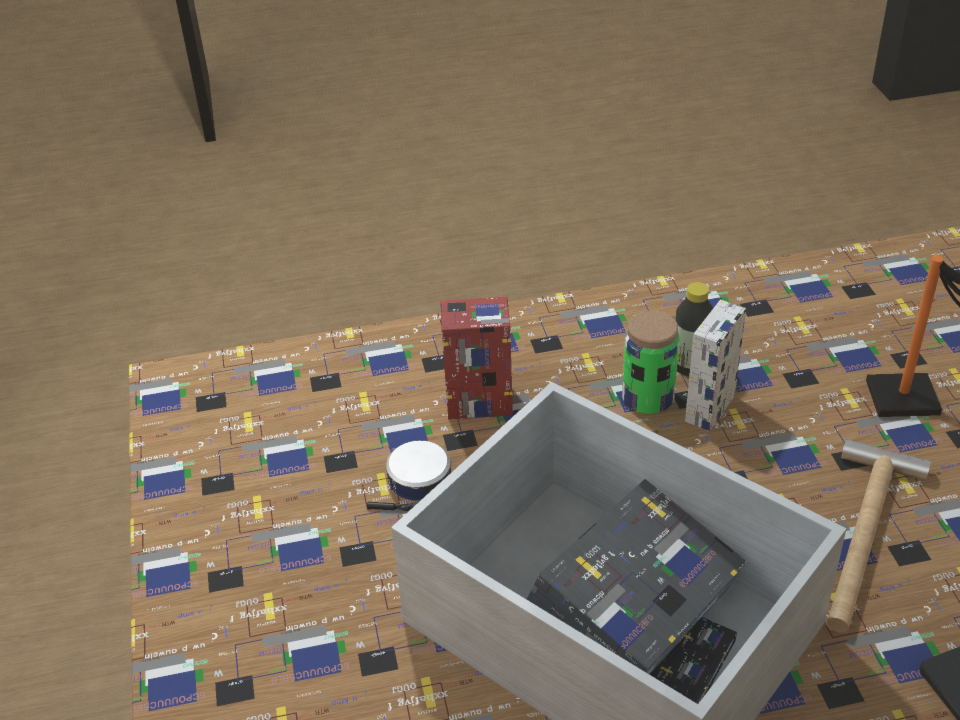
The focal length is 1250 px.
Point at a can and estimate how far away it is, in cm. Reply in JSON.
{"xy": [417, 469], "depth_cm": 164.5}
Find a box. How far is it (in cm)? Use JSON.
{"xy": [477, 357], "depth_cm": 169.0}
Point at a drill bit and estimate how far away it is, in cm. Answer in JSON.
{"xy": [388, 506], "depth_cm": 163.4}
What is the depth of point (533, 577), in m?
1.544
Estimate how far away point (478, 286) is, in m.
3.231
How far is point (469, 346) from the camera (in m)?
1.676
